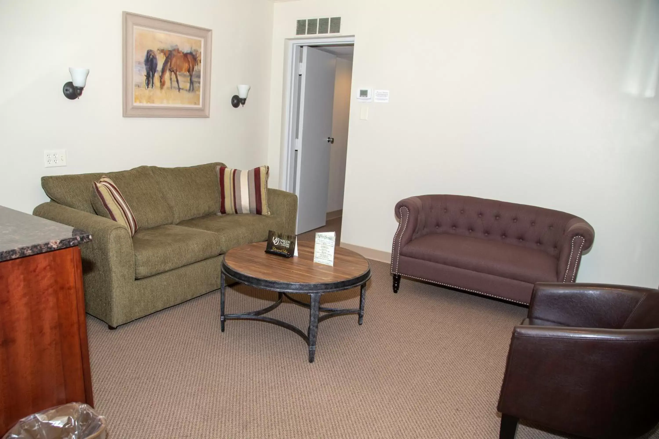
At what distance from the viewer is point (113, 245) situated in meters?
2.86

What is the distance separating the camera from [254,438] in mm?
2129

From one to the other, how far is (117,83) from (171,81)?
528 millimetres

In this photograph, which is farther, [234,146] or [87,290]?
[234,146]

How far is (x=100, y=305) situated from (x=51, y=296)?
1375mm

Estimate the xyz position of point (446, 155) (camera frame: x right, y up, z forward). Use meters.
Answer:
(1.06, 0.58, 4.46)

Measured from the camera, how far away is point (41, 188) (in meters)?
3.39

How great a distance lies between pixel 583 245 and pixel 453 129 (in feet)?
5.08

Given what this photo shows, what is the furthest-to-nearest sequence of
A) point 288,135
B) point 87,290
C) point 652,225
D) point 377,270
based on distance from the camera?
1. point 288,135
2. point 377,270
3. point 652,225
4. point 87,290

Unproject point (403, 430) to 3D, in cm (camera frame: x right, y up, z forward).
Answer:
(34, -96, 226)

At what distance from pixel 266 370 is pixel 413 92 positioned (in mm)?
2937

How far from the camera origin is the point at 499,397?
2256 millimetres

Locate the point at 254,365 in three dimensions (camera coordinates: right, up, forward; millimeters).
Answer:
(-412, -807, 2729)

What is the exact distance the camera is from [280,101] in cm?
536

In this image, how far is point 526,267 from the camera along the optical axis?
3459 mm

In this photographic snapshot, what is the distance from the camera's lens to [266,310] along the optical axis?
3287 mm

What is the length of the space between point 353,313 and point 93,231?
67.6 inches

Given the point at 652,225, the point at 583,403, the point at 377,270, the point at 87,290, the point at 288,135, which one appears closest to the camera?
the point at 583,403

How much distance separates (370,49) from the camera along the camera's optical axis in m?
4.69

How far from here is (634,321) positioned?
7.14ft

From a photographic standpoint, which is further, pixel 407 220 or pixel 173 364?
pixel 407 220

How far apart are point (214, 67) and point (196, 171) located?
1.06 meters

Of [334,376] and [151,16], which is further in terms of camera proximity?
[151,16]
